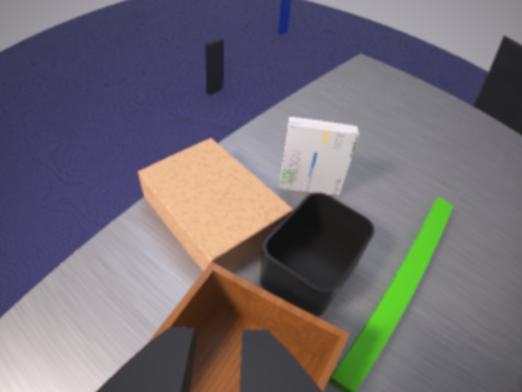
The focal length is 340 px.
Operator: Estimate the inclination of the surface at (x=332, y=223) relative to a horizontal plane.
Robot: 90°
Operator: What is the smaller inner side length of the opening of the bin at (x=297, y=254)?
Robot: 0.058 metres
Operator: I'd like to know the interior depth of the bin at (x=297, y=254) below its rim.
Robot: 0.042 metres
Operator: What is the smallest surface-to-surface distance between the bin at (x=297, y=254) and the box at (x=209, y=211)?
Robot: 0.004 metres
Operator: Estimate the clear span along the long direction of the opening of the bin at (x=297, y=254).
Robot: 0.077 metres
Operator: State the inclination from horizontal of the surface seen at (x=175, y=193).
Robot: 0°
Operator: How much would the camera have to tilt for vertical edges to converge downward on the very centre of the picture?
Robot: 44°
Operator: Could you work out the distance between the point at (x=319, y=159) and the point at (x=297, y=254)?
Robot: 0.089 metres
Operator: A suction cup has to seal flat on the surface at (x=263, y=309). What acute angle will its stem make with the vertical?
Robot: 90°
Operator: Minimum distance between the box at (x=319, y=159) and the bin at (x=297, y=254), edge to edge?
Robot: 0.043 metres
